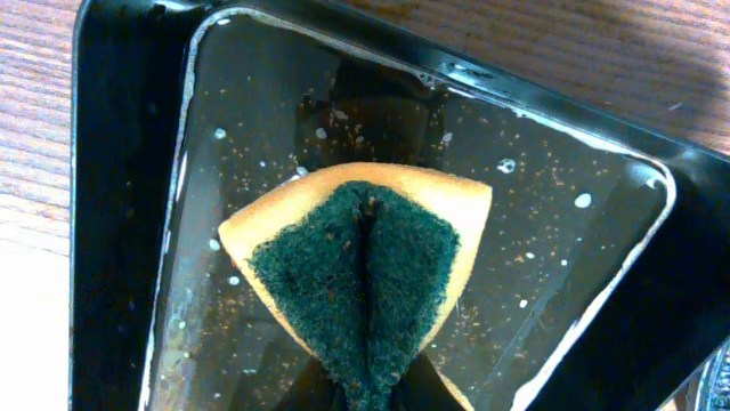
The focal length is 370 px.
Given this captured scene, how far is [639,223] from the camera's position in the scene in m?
0.138

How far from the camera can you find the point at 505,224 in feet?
0.456

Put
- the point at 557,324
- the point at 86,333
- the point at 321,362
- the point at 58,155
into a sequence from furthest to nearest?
the point at 557,324
the point at 58,155
the point at 86,333
the point at 321,362

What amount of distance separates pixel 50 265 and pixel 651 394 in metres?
0.234

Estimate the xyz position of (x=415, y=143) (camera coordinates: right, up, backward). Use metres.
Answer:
(0.016, 0.021, -0.127)

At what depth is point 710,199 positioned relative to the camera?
124 mm

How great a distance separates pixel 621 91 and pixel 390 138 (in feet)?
0.255

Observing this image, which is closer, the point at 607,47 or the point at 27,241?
the point at 607,47

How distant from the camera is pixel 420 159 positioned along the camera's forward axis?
0.423 ft

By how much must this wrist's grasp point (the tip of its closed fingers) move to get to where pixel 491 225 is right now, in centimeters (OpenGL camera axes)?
(4.7, 2.6, -4.4)

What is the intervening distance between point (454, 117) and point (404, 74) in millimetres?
22

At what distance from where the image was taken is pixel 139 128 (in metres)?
0.104

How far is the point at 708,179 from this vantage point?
0.122 metres

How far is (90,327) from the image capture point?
0.111 m

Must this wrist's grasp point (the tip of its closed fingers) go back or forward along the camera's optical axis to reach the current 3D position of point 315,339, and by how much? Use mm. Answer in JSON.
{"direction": "back", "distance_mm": 22}

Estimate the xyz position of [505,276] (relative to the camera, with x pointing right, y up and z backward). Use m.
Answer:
(0.056, -0.028, -0.148)

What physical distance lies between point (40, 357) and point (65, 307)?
35 mm

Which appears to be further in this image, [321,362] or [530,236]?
[530,236]

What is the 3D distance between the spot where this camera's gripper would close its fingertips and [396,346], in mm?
25

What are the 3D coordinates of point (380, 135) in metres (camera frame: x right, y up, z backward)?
(0.004, 0.024, -0.126)

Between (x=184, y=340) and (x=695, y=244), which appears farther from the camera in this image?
(x=184, y=340)

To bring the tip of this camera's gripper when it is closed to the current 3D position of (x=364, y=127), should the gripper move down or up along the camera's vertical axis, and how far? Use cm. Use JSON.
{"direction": "up", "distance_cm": 6.0}

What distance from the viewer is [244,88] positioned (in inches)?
4.70

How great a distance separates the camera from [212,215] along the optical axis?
5.41 inches

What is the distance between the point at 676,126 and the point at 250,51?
14.5 cm

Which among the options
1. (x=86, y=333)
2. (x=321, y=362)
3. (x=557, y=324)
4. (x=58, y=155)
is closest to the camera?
(x=321, y=362)

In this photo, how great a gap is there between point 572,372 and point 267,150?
156 mm
